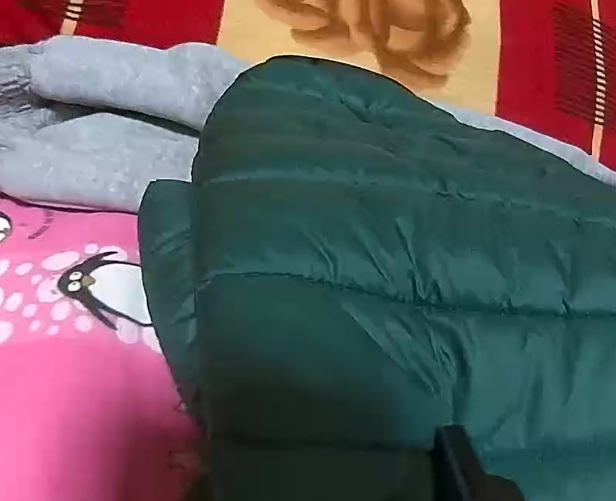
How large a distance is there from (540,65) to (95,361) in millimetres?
485

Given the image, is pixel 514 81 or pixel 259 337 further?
pixel 514 81

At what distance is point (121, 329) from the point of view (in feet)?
0.57

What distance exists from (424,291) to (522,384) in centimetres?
3.8

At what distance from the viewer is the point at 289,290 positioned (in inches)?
4.81

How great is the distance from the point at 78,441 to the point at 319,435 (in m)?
0.08

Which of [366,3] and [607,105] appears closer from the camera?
[366,3]

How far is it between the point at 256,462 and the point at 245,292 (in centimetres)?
4.4

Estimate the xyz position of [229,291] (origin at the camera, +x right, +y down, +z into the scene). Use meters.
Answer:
(-0.020, 0.010, 0.121)

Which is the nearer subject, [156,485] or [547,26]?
[156,485]

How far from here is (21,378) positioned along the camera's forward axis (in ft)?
0.47

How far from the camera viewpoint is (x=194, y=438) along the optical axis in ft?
0.48

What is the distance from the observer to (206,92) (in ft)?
1.08

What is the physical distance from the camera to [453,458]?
0.09 metres

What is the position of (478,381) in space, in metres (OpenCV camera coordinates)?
(0.044, 0.033, 0.114)

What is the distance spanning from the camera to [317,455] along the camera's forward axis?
0.10 meters

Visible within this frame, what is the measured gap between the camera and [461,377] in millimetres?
114

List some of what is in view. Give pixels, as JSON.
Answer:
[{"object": "folded dark green quilted jacket", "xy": [436, 300]}]
